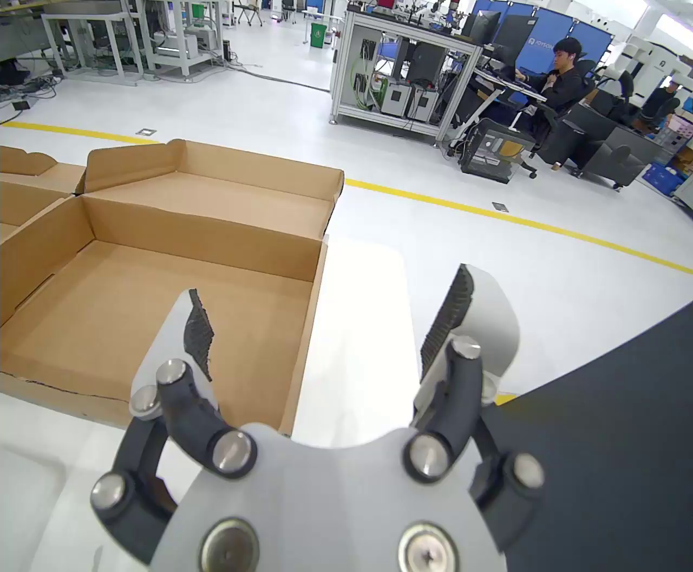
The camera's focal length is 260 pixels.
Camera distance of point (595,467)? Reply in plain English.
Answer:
Point (595,467) sits about 1.4 feet away.
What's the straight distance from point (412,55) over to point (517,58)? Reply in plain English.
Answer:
It comes to 3.7 feet.
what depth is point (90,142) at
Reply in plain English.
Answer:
6.0 feet.
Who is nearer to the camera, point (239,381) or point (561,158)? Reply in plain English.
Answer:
point (239,381)
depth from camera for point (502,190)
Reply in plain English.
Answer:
About 7.7 feet from the camera.
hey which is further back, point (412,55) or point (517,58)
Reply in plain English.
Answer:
I'd go with point (412,55).
